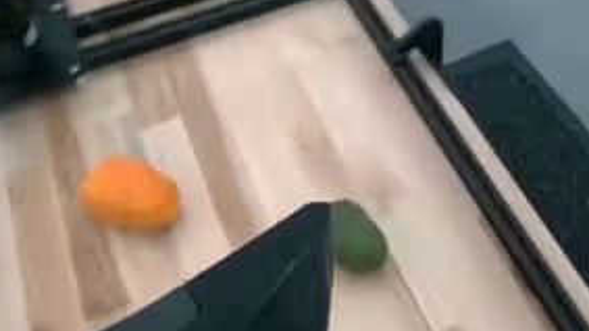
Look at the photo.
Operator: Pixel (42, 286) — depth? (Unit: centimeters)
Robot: 65.5 centimeters or so.
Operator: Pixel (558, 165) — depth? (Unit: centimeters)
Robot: 95.2 centimeters or so.
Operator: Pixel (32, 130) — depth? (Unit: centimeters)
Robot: 76.0 centimeters or so.
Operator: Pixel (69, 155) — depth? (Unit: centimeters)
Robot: 73.5 centimeters or so.
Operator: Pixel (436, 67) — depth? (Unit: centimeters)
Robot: 72.9 centimeters or so.
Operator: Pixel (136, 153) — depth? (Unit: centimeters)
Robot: 72.5 centimeters or so.
